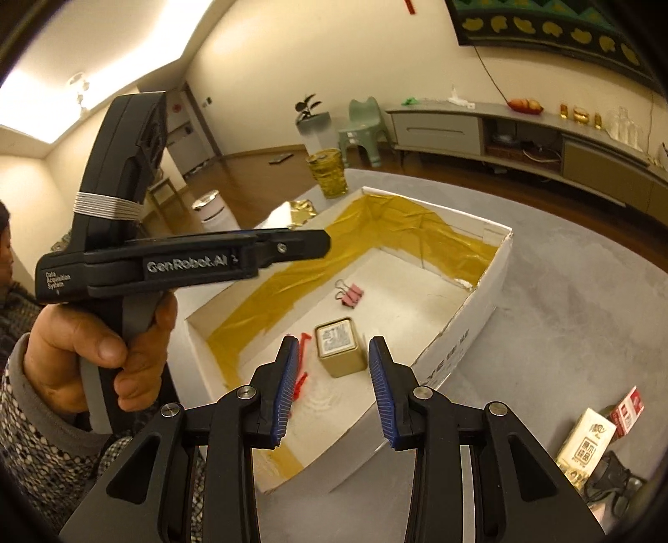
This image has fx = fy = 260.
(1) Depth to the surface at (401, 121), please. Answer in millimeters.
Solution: 1403 mm
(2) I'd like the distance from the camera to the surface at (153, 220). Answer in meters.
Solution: 3.282 m
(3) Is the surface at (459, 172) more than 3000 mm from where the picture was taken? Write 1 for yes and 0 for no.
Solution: 0
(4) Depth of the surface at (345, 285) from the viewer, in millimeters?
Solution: 399 mm
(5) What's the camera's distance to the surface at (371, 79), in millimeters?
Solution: 1583 mm
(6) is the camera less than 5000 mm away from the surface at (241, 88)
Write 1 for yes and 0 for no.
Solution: 1
